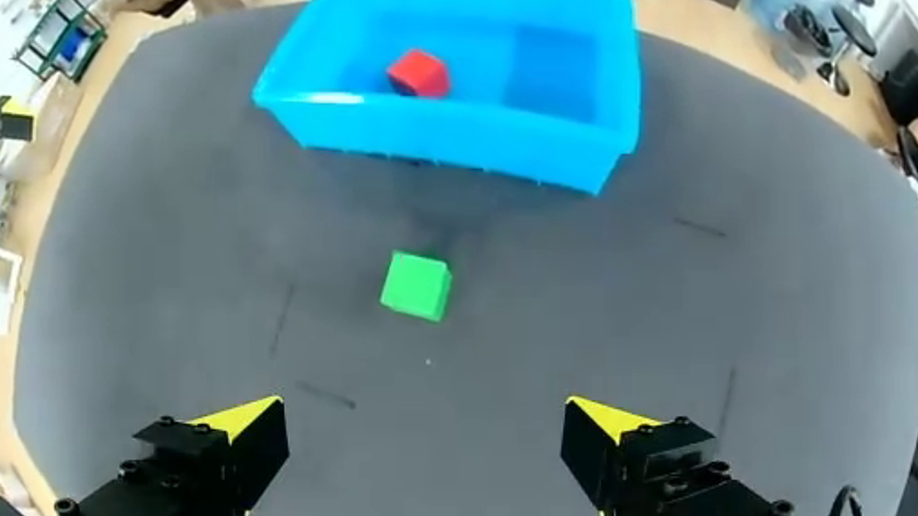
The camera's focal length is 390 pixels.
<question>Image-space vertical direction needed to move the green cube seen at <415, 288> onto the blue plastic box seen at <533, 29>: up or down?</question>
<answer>Up</answer>
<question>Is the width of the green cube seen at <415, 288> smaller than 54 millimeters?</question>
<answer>Yes</answer>
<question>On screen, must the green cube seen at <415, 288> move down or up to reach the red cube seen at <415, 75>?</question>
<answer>Up</answer>
